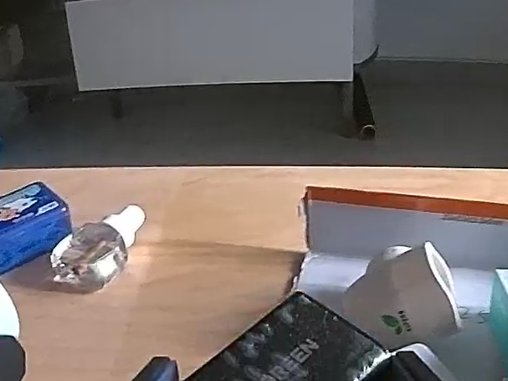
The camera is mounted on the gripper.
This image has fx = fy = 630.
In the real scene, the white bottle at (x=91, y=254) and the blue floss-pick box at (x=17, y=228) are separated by 2.6in, point to point.
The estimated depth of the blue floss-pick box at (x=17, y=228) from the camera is 16.0in.
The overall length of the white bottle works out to 3.1in.
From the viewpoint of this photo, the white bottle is 15.3in away.
